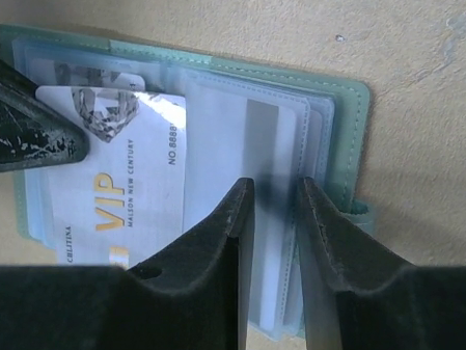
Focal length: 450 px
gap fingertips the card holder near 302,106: 28 mm
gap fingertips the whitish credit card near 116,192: 71 mm
